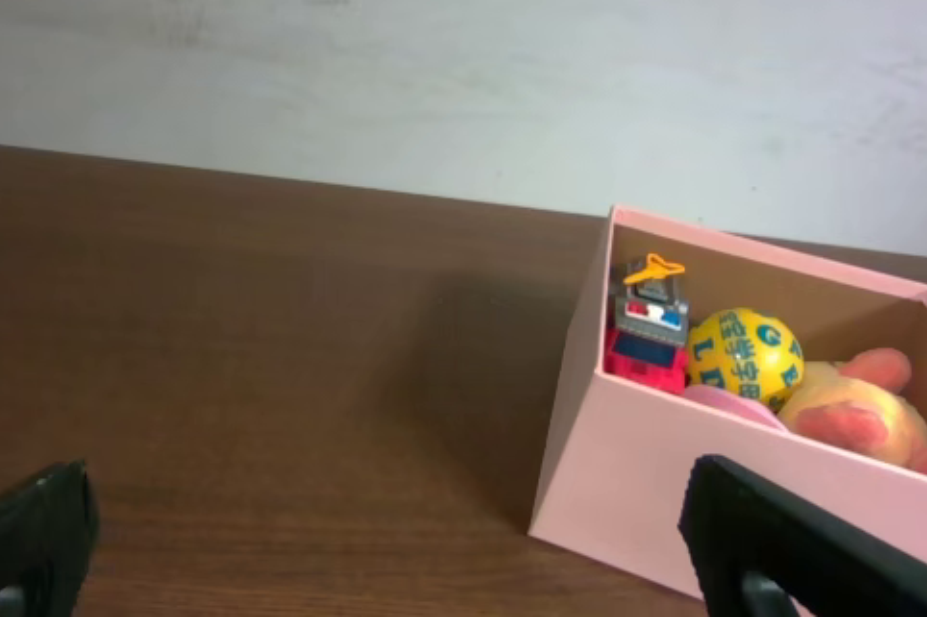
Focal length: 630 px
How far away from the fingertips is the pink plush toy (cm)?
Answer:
~30.2 cm.
